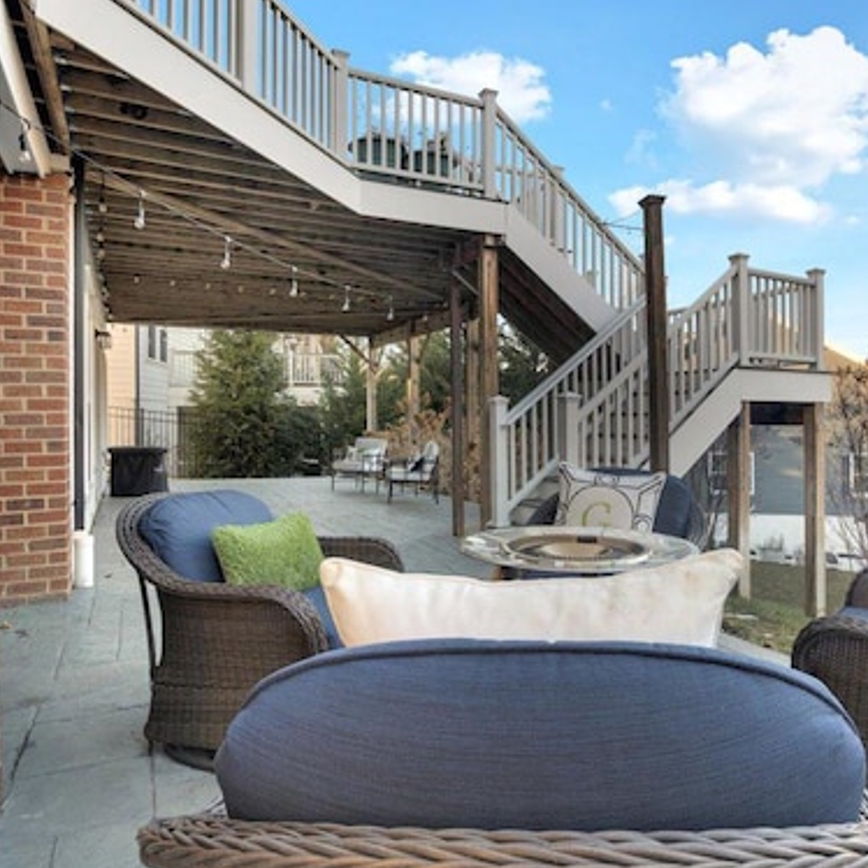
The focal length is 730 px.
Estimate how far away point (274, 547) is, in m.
2.471
